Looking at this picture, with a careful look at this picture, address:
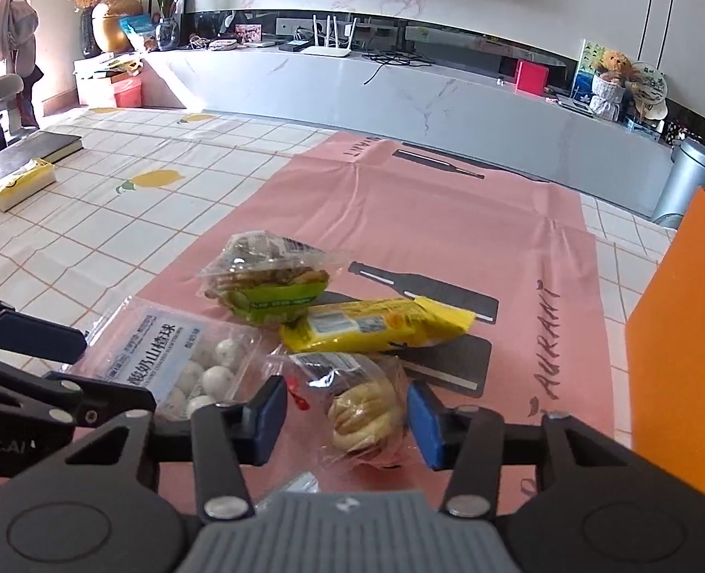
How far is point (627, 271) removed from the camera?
0.300 metres

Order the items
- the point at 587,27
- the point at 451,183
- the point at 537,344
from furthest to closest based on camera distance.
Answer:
the point at 587,27
the point at 451,183
the point at 537,344

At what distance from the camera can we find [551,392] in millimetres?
205

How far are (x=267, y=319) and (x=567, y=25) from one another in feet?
5.938

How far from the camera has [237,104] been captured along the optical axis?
1.748m

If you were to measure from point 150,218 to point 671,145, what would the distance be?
1810mm

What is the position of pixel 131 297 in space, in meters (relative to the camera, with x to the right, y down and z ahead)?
(-0.139, 0.007, 0.234)

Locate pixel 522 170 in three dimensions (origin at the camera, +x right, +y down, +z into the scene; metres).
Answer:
(0.682, -0.468, 1.516)

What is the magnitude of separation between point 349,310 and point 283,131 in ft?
1.168

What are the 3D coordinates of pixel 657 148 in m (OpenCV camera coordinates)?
(1.208, -0.550, 1.232)

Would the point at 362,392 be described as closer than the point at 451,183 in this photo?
Yes

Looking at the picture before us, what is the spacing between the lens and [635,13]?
1.118 m

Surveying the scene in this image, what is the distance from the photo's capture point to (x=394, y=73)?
146.0 centimetres

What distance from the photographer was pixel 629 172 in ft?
4.396

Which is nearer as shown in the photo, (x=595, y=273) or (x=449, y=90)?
(x=595, y=273)

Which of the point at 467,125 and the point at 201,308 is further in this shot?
the point at 467,125

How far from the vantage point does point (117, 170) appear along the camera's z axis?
1.226 ft

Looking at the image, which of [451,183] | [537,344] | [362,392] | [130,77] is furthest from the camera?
[130,77]

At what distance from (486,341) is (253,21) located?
211.0 cm

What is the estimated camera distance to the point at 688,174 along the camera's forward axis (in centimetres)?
108.1

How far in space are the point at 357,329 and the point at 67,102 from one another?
113.59 inches

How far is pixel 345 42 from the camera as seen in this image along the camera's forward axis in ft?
5.288

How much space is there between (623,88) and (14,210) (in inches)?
74.18
